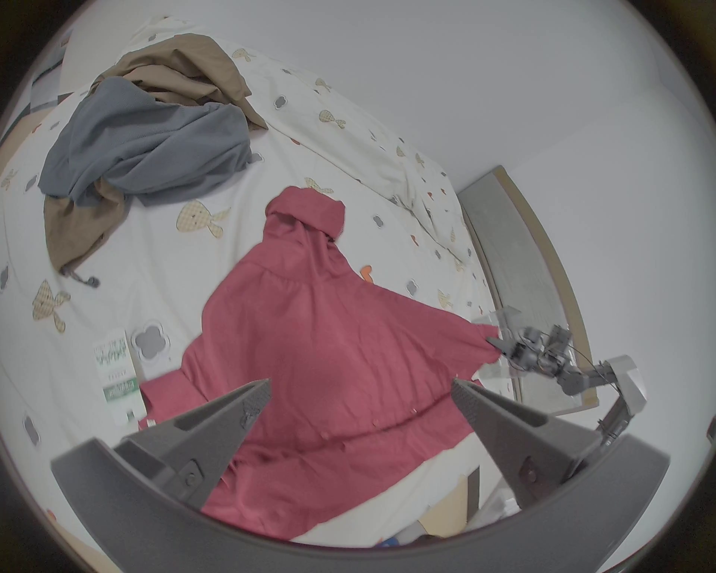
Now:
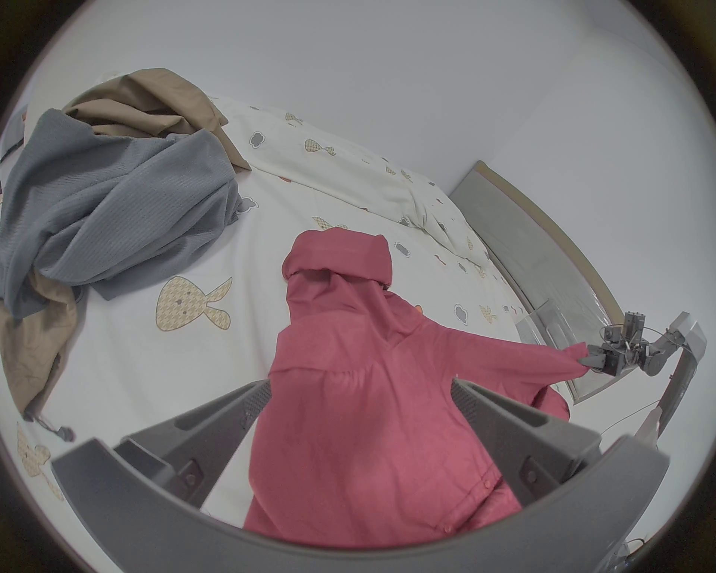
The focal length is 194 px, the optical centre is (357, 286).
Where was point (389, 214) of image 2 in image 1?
[380, 190]
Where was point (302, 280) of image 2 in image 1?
[275, 219]
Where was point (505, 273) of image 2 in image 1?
[489, 277]
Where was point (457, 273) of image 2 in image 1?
[428, 257]
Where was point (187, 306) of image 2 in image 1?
[198, 219]
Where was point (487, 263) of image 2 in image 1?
[468, 260]
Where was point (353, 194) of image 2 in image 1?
[351, 165]
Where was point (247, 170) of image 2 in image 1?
[265, 129]
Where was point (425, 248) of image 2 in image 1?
[403, 227]
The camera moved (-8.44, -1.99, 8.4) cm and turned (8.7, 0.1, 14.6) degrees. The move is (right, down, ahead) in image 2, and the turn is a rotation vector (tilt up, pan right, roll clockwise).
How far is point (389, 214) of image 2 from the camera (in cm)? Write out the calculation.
Match in image 1: (380, 190)
Lens distortion: too large to triangulate
Depth by eye ≈ 50.7 cm
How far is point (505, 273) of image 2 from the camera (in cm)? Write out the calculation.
Match in image 1: (489, 277)
Lens distortion: too large to triangulate
Depth by eye ≈ 91.8 cm
